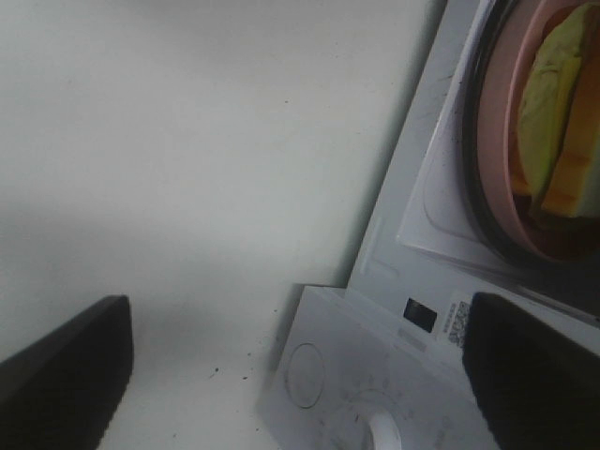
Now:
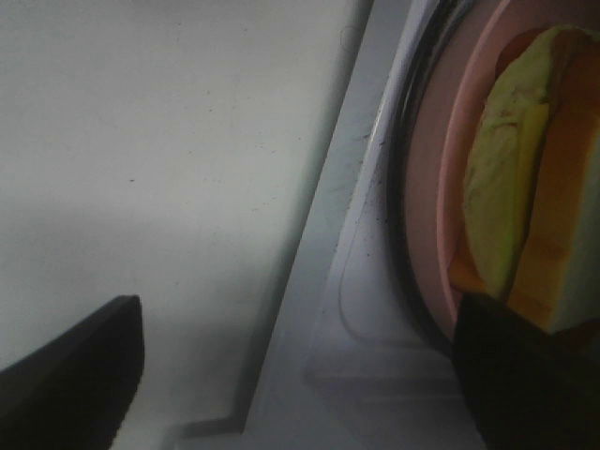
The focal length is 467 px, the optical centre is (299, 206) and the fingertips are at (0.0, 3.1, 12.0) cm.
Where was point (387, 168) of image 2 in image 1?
[463, 101]
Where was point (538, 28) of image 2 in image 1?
[573, 5]
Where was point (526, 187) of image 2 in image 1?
[562, 119]
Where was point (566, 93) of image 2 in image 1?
[594, 50]
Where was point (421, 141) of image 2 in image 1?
[494, 75]
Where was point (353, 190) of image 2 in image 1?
[439, 114]
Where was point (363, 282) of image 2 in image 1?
[439, 186]
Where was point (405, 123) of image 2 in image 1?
[479, 68]
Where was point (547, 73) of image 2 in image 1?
[581, 36]
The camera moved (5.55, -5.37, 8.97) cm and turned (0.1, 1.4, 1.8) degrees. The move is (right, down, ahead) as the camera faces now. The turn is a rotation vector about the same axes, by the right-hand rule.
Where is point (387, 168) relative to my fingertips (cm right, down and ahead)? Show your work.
Match in image 1: (463, 101)
Lens distortion: small
Without the rotation = (463, 101) rotated by (-0.1, -1.4, -1.8) degrees = (447, 98)
Shift in y = 98 − 168 = -70 px
Pixels from centre = 98 − 206 = -108 px
Depth = (focal length × move down − pixels from centre × move ahead) / shift = (467 × (-5.37) − (-108) × 8.97) / (-70) = (-2507.79 − (-968.76)) / (-70) = -1539.03 / (-70) = 22.0 cm
Right of the camera = (x − centre x) × depth / focal length = (387 − 299) × 22.0 / 467 = 4.1 cm
Down from the camera = (y − centre y) × depth / focal length = (168 − 206) × 22.0 / 467 = -1.8 cm
From the fingertips = (right, down, depth) − fingertips = (4.1, -1.8, 22.0) − (0.0, 3.1, 12.0) = (4.1, -4.9, 10.0) cm
If I closed now, would that point be between the fingertips? no
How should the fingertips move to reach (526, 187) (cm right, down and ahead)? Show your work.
Match in image 1: (562, 119)
Lens distortion: small
Without the rotation = (562, 119) rotated by (-0.1, -1.4, -1.8) degrees = (544, 113)
Shift in y = 113 − 187 = -74 px
Pixels from centre = 113 − 206 = -93 px
Depth = (focal length × move down − pixels from centre × move ahead) / shift = (467 × (-5.37) − (-93) × 8.97) / (-74) = (-2507.79 − (-834.21)) / (-74) = -1673.58 / (-74) = 22.6 cm
Right of the camera = (x − centre x) × depth / focal length = (526 − 299) × 22.6 / 467 = 11.0 cm
Down from the camera = (y − centre y) × depth / focal length = (187 − 206) × 22.6 / 467 = -0.9 cm
From the fingertips = (right, down, depth) − fingertips = (11.0, -0.9, 22.6) − (0.0, 3.1, 12.0) = (11.0, -4.0, 10.6) cm
If I closed now, would that point be between the fingertips? no
